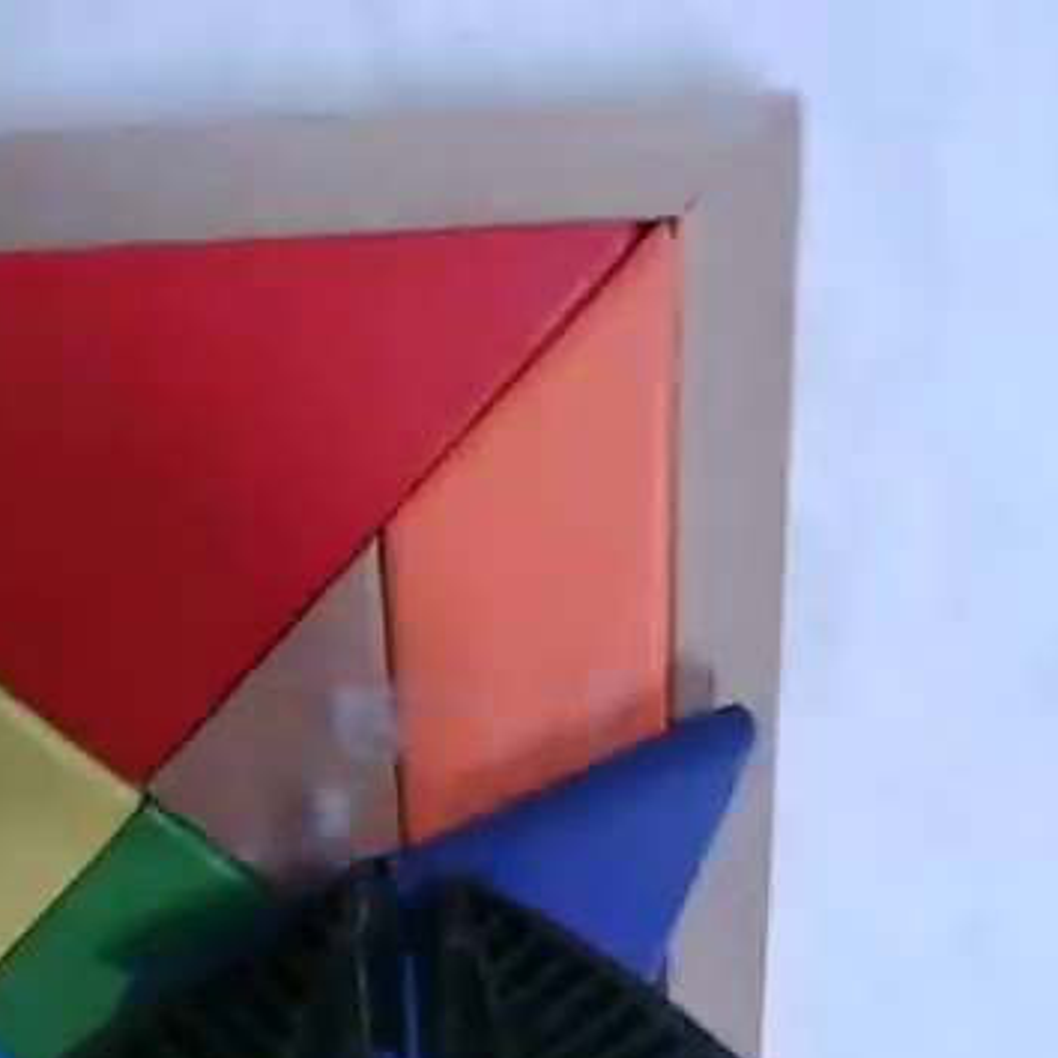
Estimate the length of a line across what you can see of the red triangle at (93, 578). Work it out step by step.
Actual span: about 4.8 cm
Edge pixels: (75, 252), (103, 756)
Span in the image = sqrt((103 - 75)^2 + (756 - 252)^2) = 505 px
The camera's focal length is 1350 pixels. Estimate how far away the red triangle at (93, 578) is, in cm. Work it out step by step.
Distance from the camera = focal length * actual span / span in the image = 1350 * 4.8 / 505 = 12.8 cm
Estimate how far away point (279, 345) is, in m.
0.120
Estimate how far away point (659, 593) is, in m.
0.129
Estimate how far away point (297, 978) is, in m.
0.114
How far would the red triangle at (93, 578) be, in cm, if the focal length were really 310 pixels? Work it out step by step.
Distance from the camera = focal length * actual span / span in the image = 310 * 4.8 / 505 = 2.9 cm
